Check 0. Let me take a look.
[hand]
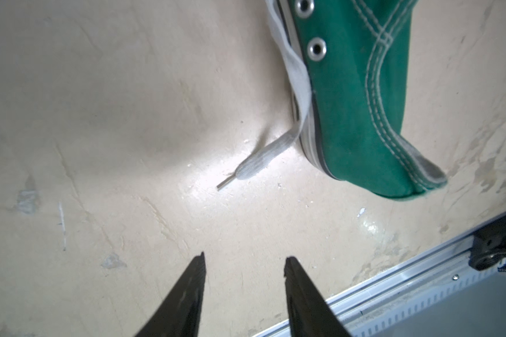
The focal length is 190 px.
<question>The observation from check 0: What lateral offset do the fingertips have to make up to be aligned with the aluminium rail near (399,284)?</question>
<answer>Approximately 0.208 m right.</answer>
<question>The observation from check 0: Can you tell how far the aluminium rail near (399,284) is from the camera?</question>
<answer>Close to 0.259 m.</answer>
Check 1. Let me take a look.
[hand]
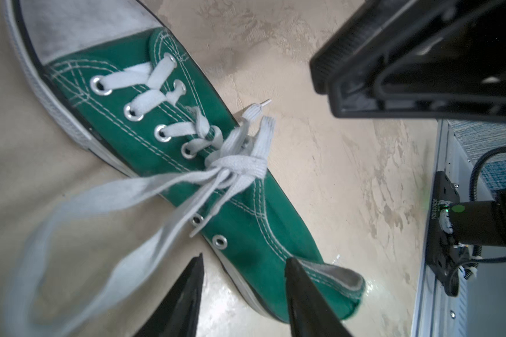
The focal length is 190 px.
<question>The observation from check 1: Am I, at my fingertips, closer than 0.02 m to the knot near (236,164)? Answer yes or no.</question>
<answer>No.</answer>
